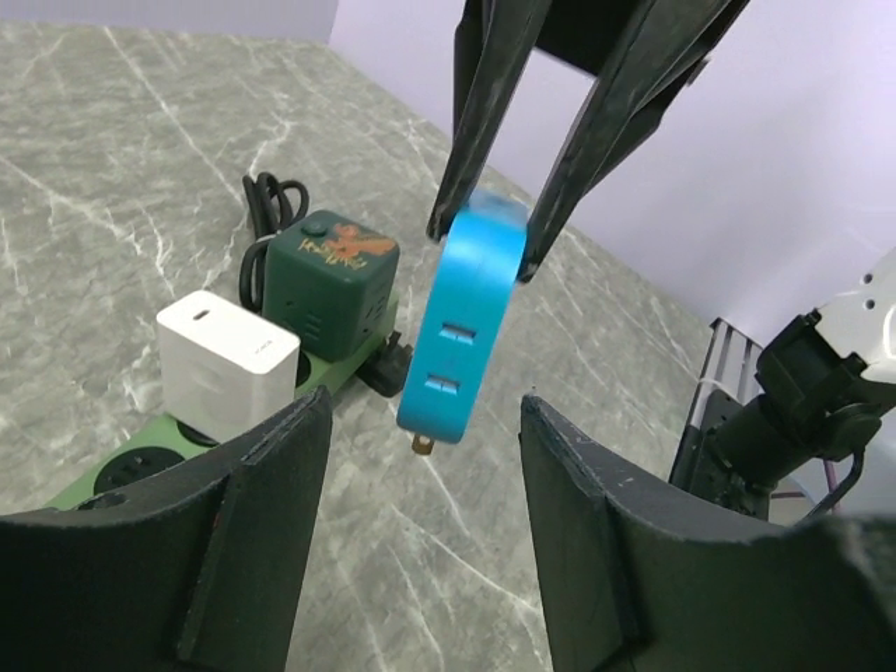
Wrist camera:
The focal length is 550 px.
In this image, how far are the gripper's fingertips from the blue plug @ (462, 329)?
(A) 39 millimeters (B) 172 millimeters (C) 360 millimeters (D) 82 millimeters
(A) 39 millimeters

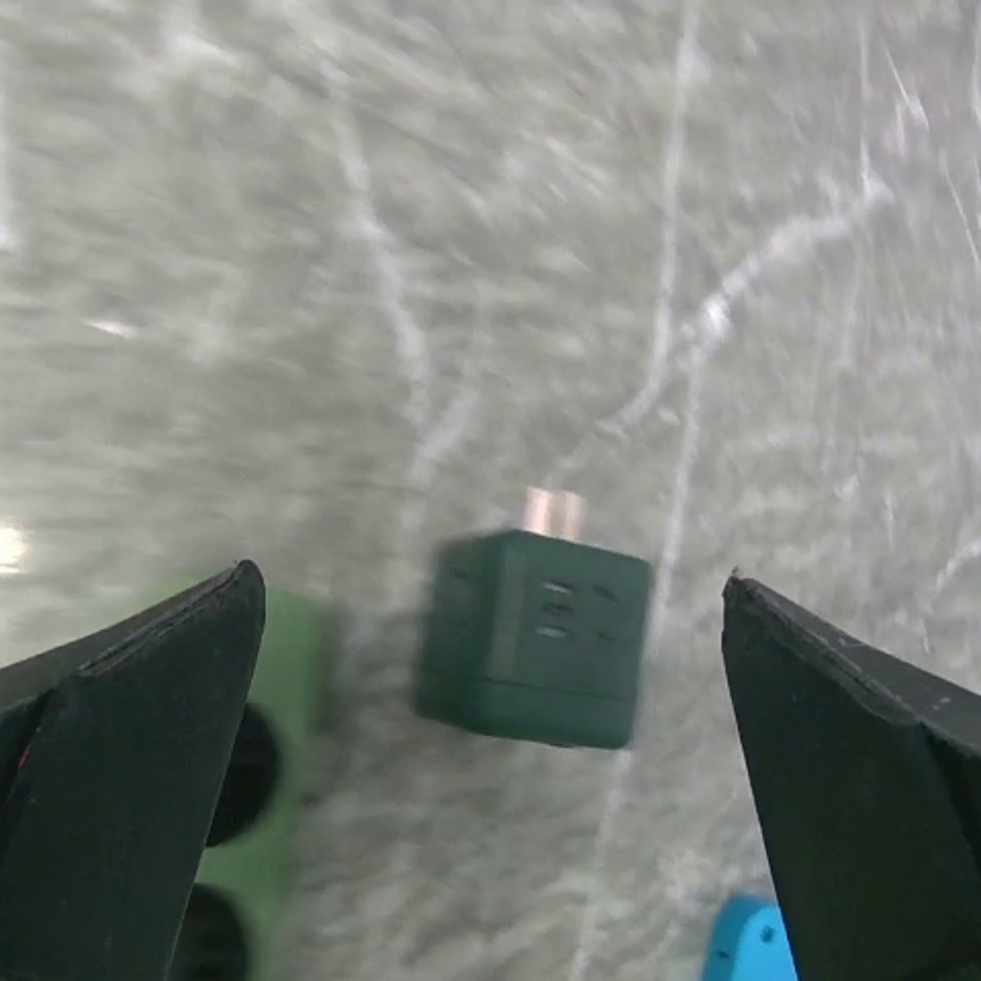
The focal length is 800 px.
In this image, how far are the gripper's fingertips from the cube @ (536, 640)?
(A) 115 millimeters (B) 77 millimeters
(B) 77 millimeters

